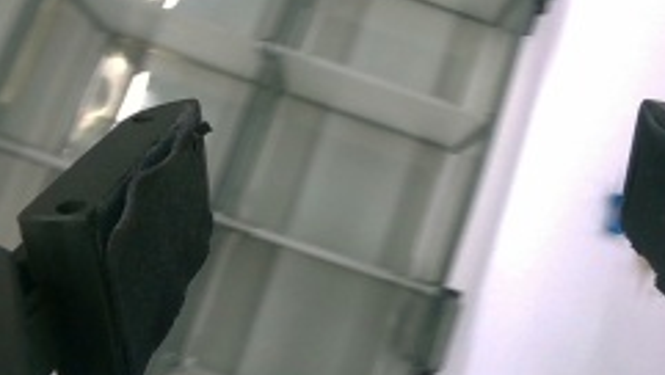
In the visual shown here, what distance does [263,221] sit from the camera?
0.654ft

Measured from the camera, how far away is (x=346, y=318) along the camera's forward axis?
197 mm

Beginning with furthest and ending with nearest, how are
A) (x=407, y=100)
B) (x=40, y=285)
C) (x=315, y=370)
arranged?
(x=315, y=370)
(x=407, y=100)
(x=40, y=285)

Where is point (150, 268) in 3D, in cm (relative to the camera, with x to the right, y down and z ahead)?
(-2.5, 1.1, 8.4)

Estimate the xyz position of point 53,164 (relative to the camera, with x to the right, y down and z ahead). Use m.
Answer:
(-0.081, -0.007, 0.180)

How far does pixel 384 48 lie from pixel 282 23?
0.120 feet

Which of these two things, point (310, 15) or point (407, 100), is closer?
point (407, 100)

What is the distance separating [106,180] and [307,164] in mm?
124

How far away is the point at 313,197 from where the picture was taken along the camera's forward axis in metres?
0.201

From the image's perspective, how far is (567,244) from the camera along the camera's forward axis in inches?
7.92

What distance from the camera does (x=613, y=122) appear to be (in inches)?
8.10

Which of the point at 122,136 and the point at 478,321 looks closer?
the point at 122,136

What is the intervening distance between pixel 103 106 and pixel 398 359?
0.128 metres

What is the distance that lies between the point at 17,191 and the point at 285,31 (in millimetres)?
101

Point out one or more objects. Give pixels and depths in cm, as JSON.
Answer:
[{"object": "box", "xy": [315, 175], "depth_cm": 20.1}]

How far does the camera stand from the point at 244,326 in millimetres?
197

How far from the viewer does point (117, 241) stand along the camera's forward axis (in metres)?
0.076

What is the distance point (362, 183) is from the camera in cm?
20.1
